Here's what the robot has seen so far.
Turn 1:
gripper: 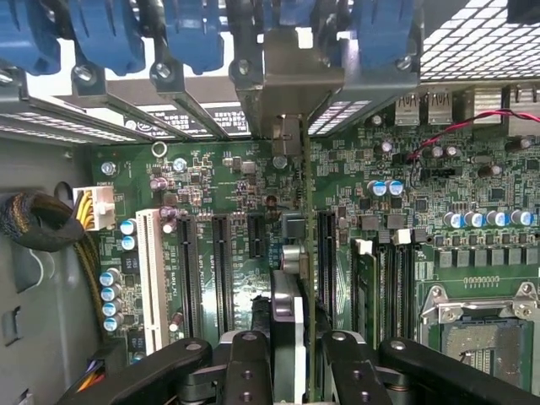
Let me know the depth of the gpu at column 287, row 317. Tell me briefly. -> Its depth is about 111 millimetres.
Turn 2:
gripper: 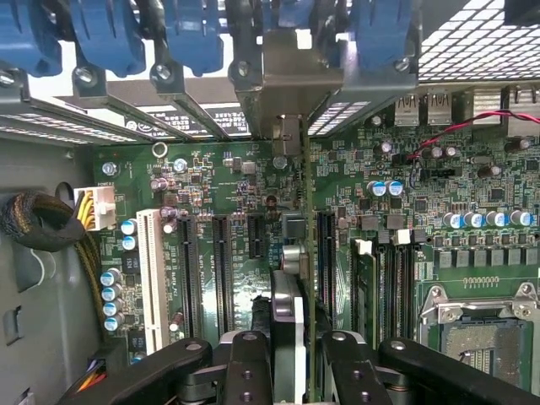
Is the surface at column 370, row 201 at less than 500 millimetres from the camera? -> yes
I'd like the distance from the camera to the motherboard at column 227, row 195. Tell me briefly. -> About 196 millimetres from the camera.
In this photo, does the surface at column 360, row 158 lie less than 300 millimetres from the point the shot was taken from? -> yes
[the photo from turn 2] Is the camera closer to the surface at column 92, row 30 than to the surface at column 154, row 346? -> yes
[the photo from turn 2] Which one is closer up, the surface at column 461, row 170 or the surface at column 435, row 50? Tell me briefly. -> Should be the surface at column 435, row 50.
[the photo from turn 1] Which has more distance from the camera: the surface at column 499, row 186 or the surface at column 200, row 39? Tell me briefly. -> Looks like the surface at column 499, row 186.
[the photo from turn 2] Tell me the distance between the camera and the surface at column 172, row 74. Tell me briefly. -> Approximately 85 millimetres.
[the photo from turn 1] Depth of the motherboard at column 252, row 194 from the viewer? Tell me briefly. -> About 195 millimetres.
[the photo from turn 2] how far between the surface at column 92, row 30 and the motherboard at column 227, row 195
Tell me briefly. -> Roughly 130 millimetres in a straight line.
